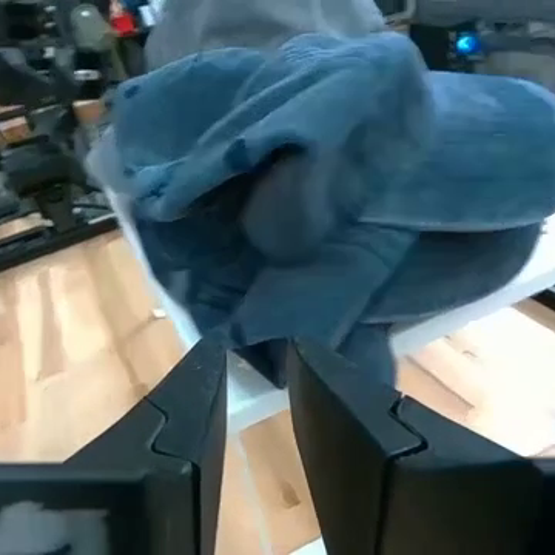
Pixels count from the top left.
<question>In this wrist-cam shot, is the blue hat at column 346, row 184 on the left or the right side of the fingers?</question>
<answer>From what I can see, right.</answer>
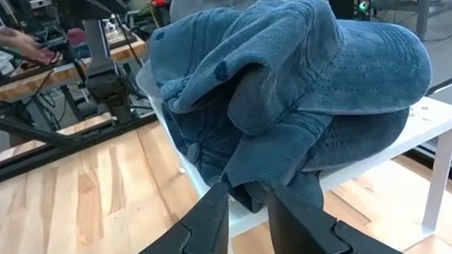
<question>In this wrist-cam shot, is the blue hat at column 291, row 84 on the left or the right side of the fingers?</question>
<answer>From what I can see, right.</answer>
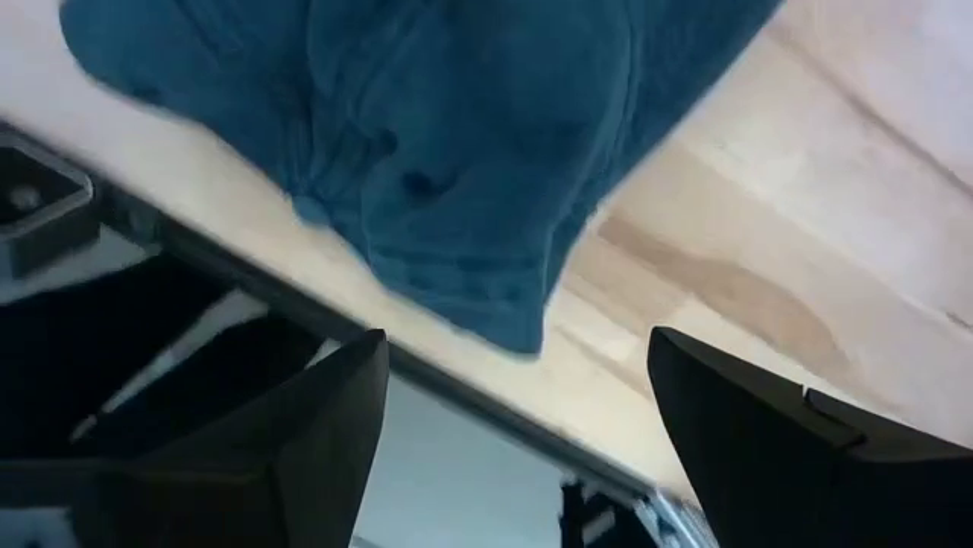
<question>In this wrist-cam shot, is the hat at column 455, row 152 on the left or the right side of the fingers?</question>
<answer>From what I can see, left.</answer>
